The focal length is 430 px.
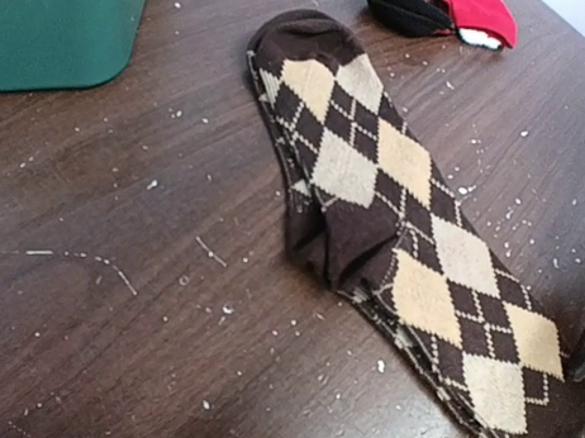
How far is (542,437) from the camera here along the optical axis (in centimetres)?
16.2

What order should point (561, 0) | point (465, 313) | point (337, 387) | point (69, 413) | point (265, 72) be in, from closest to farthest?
point (69, 413)
point (337, 387)
point (465, 313)
point (265, 72)
point (561, 0)

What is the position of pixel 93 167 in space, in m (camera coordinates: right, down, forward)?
(-0.096, -0.026, 0.190)

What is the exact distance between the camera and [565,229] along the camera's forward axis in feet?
0.806

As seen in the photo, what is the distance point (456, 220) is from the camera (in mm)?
214

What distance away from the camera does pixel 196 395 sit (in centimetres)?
14.9

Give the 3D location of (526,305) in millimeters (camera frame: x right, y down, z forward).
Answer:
(122, 44, 196)

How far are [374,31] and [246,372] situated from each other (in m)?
0.268

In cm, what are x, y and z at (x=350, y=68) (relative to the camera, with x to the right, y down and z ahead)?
(3.5, -9.3, 25.0)

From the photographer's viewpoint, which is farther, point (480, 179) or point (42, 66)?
point (480, 179)

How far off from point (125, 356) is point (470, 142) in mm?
239

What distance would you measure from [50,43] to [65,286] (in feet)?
0.395

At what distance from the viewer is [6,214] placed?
168 millimetres

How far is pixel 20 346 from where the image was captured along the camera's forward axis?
0.463 feet

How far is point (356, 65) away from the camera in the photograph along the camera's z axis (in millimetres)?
251

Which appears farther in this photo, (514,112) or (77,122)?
(514,112)

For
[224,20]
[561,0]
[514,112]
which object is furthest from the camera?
[561,0]

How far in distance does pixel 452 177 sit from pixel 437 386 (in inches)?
4.97

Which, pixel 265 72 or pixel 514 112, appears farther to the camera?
pixel 514 112

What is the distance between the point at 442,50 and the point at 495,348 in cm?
24.8

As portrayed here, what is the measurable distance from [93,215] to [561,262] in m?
0.264

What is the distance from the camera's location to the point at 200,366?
15.6cm

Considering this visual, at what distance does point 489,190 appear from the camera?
24.4 cm
